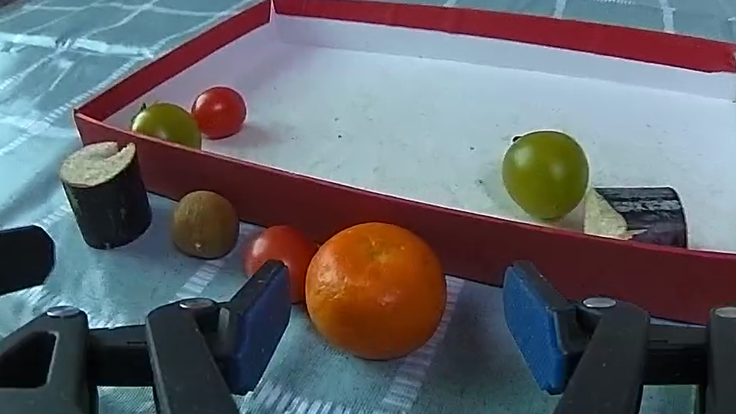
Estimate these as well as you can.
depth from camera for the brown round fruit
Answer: 22 cm
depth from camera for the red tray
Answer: 18 cm
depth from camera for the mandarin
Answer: 17 cm
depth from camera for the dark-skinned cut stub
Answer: 22 cm
